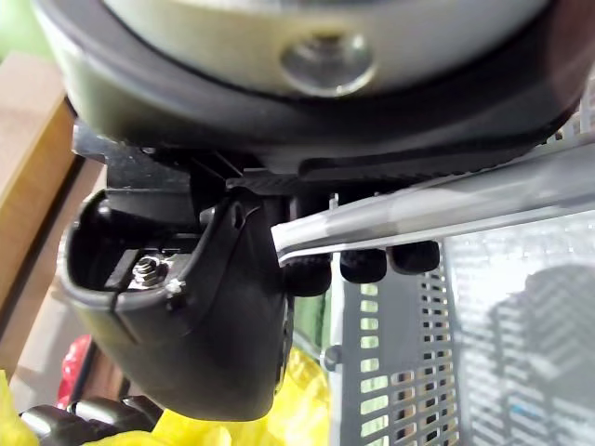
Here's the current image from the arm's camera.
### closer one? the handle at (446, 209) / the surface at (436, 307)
The handle at (446, 209).

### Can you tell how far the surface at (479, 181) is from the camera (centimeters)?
It's roughly 6.9 cm from the lens.

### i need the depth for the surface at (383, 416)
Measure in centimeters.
Around 22.2 cm.

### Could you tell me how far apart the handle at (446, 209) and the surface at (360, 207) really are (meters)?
About 0.026 m, straight-line.

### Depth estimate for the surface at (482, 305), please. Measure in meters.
The depth is 0.291 m.

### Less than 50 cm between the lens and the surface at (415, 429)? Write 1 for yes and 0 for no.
1

